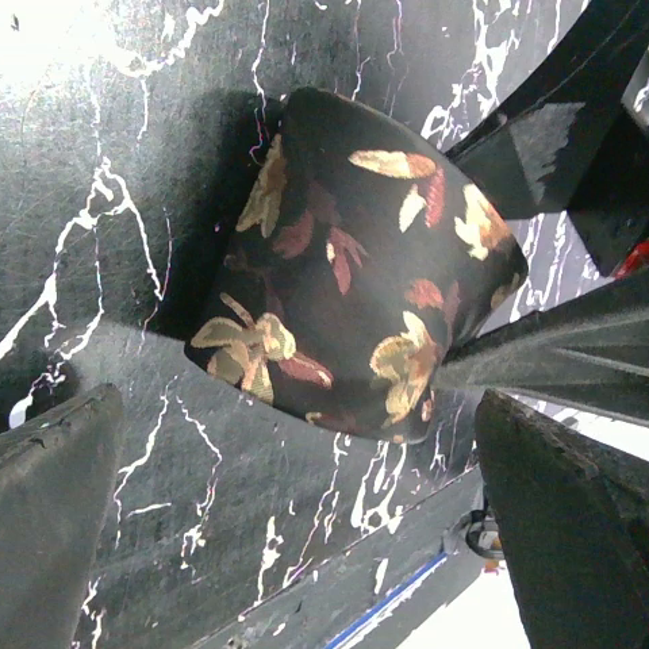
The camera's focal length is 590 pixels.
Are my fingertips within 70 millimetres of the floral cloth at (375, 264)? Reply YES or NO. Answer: YES
